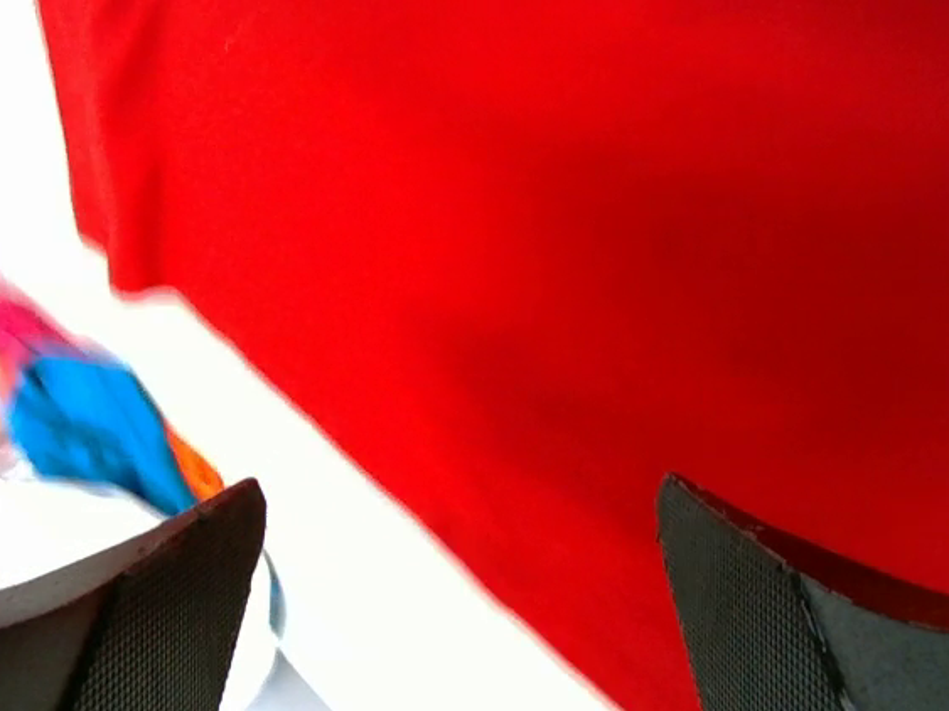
Let me know the depth of the cloth at 558,253. I need it in centimetres. Answer: I'd estimate 17.7 centimeters.
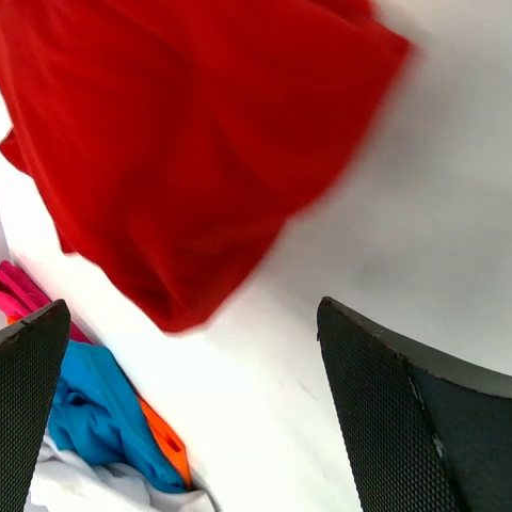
Let me know the depth of the red t-shirt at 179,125. I need it in centimetres. Answer: I'd estimate 13.3 centimeters.
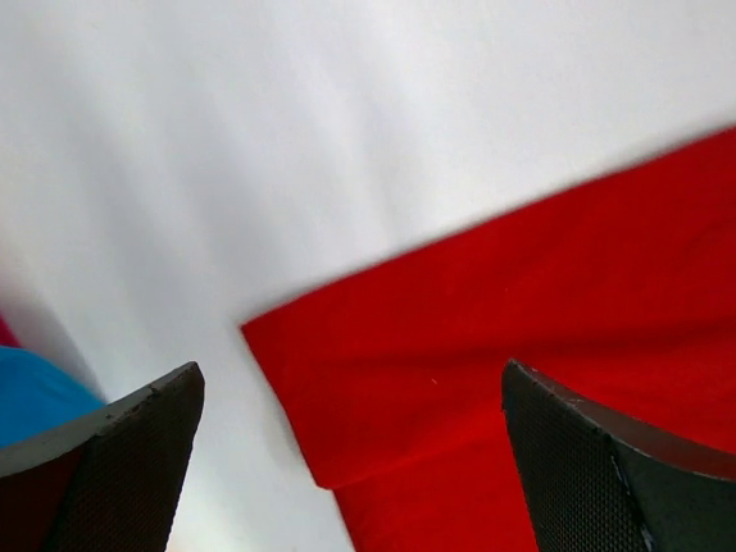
Let me know the depth of the cloth at 617,284. I need it in centimetres. Answer: I'd estimate 24.6 centimeters.
